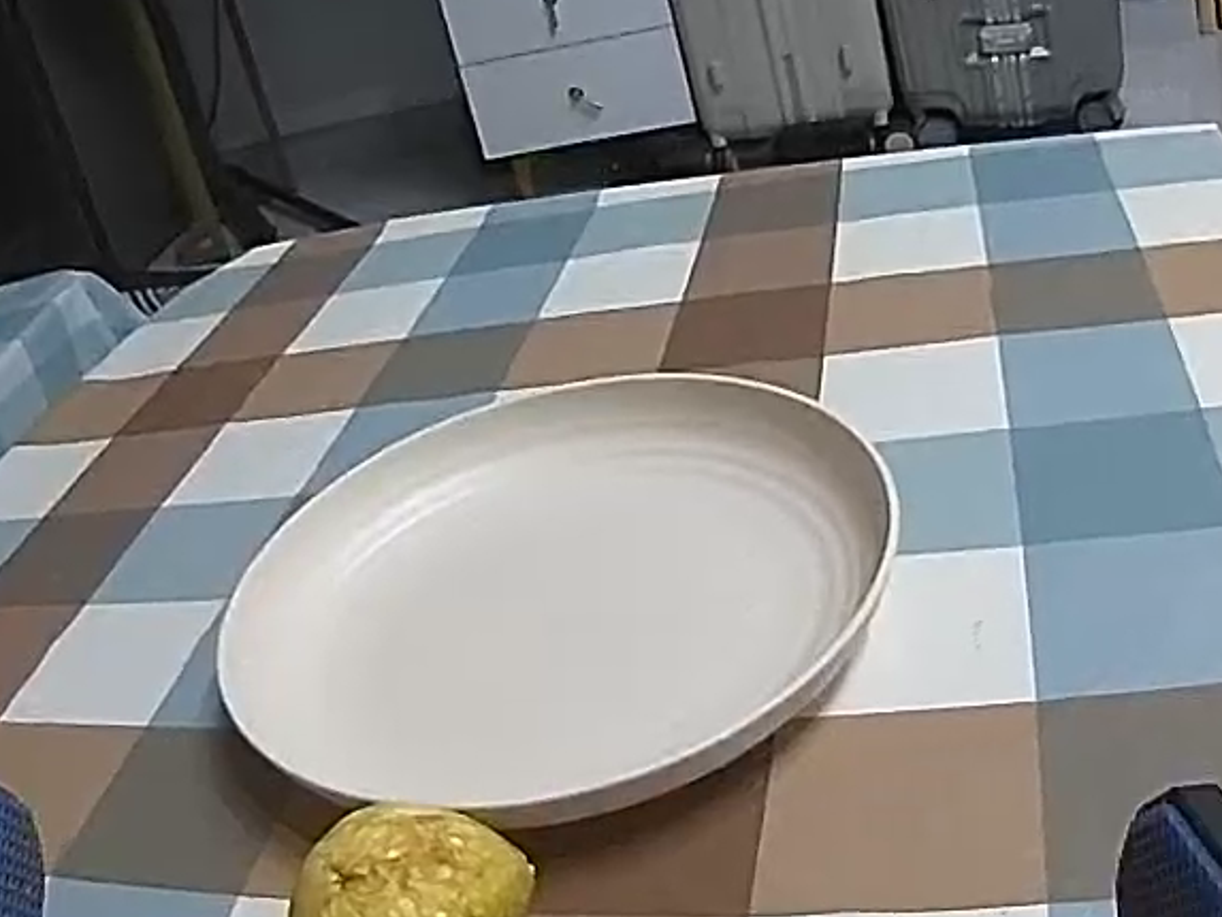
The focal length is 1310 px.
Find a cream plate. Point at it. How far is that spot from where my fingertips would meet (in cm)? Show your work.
Where the fingertips would meet: pixel (591, 800), depth ≈ 12.9 cm
Cream plate: pixel (559, 602), depth ≈ 38.9 cm
Forward = object depth - fingertip depth = 38.9 - 12.9 = 26.0 cm
Right of the fingertips ≈ -0.7 cm
Down from the fingertips ≈ 1.2 cm
Straight-line distance = sqrt(forward^2 + right^2 + down^2) = sqrt(26.0^2 + (-0.7)^2 + 1.2^2) = 26.0 cm
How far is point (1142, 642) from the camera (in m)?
0.315
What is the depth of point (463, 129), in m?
2.417
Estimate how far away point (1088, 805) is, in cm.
27.5
